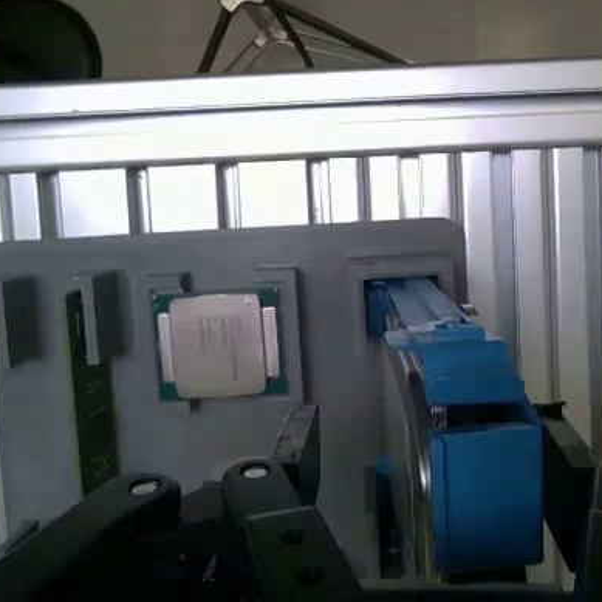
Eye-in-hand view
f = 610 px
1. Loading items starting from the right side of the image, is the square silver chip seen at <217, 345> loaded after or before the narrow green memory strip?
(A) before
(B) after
(A) before
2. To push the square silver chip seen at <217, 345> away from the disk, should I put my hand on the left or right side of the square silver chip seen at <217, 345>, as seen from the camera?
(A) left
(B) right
(B) right
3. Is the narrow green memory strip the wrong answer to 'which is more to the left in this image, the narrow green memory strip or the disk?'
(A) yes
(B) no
(B) no
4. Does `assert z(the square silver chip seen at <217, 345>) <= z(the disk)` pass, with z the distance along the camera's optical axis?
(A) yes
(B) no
(B) no
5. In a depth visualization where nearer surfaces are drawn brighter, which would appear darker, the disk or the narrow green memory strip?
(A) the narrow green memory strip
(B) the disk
(A) the narrow green memory strip
